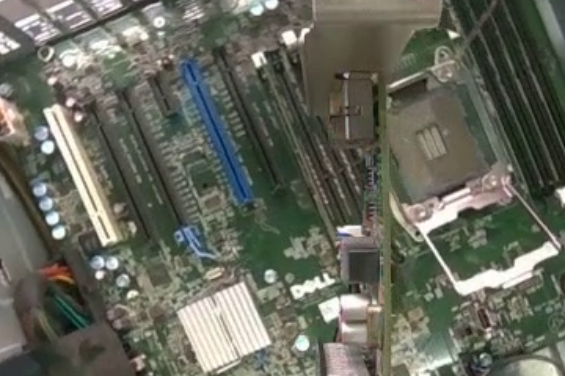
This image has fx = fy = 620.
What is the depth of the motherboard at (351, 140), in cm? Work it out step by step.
True size ≈ 30.4 cm
Opposite edges: (68, 254), (555, 60)
Apparent size = √((555 − 68)² + (254 − 60)²) = 524 px
Depth = focal length × true size ÷ apparent size = 620 × 30.4 ÷ 524 = 36.0 cm
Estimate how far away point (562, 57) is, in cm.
35.9
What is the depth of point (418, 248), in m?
0.365
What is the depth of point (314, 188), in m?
0.360
